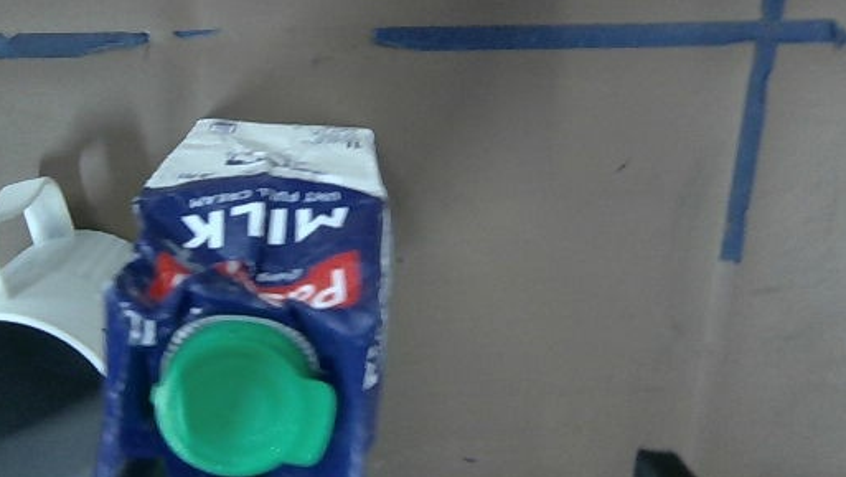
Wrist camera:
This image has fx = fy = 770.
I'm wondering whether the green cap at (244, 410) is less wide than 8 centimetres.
yes
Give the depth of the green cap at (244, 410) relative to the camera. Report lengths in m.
~0.170 metres
